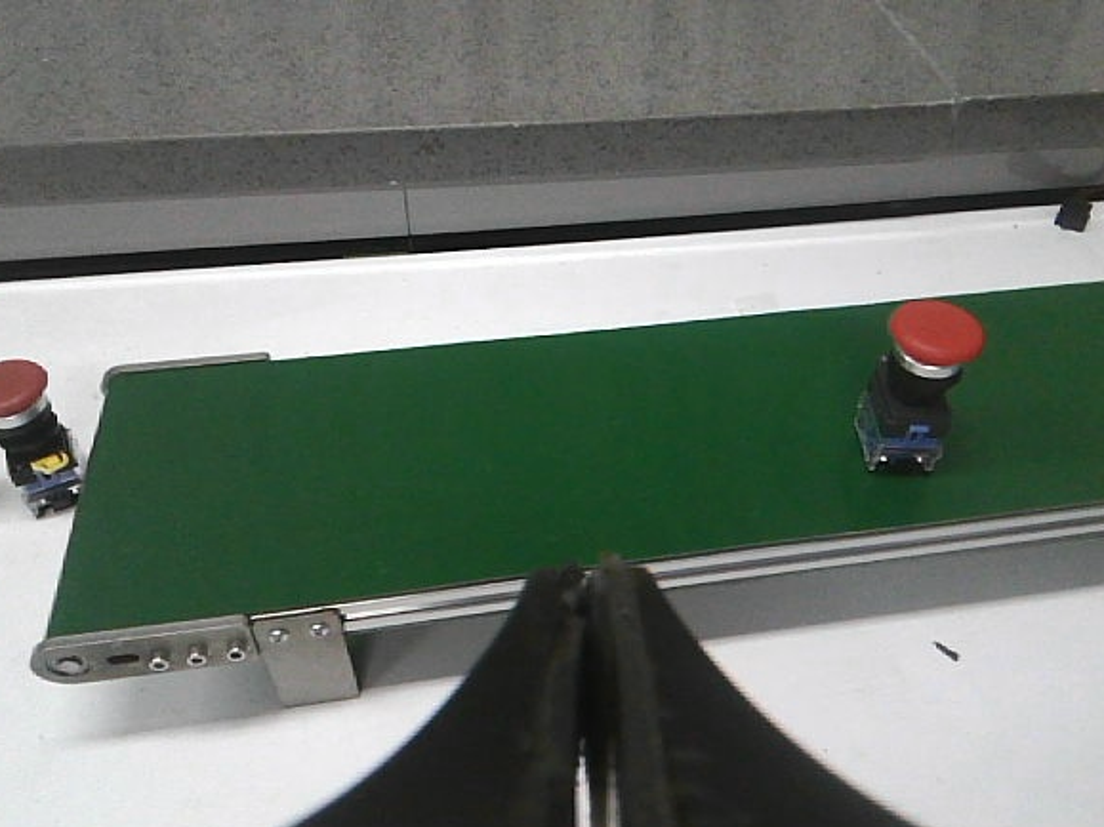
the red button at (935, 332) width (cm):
4
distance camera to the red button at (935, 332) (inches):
16
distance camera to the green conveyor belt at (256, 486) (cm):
42
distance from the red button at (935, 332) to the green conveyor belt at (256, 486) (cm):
30
